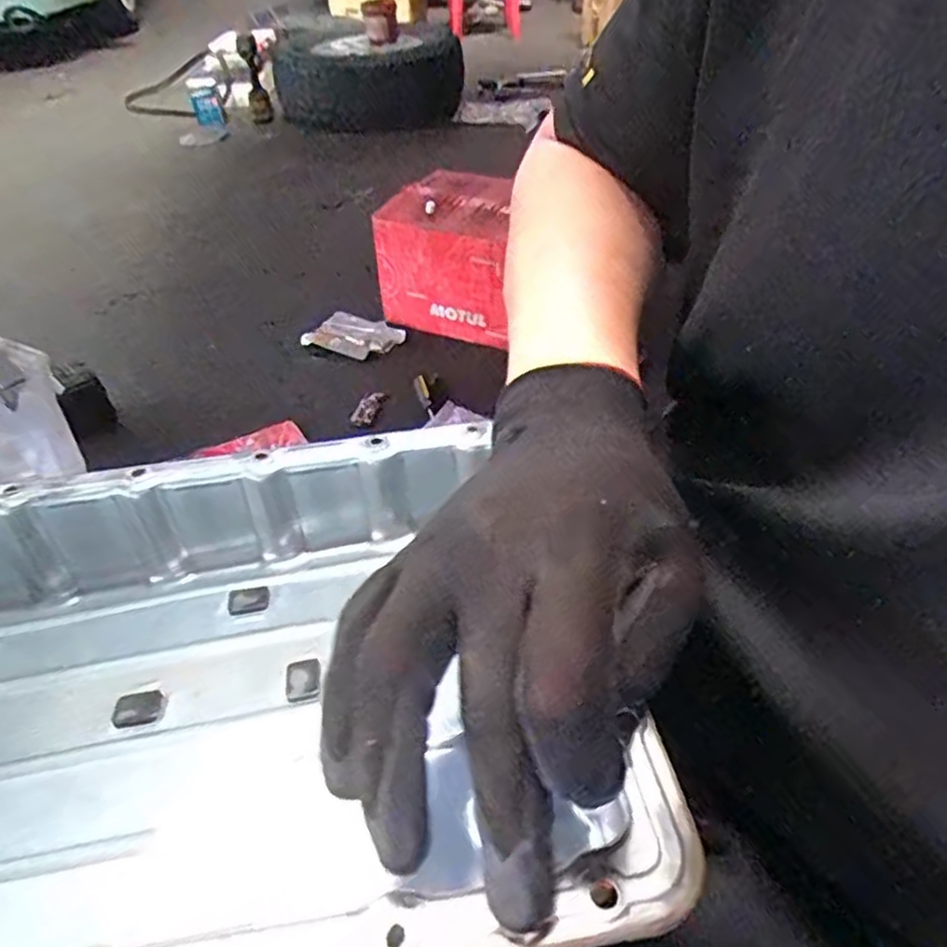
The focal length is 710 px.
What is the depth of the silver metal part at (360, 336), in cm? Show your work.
Edge pixels: (300, 342), (406, 334)
Real size ≈ 20.9 cm
Size in the image = √((406 − 300)² + (342 − 334)²) = 106 px
Depth = focal length × real size ÷ size in the image = 710 × 20.9 ÷ 106 = 140.0 cm
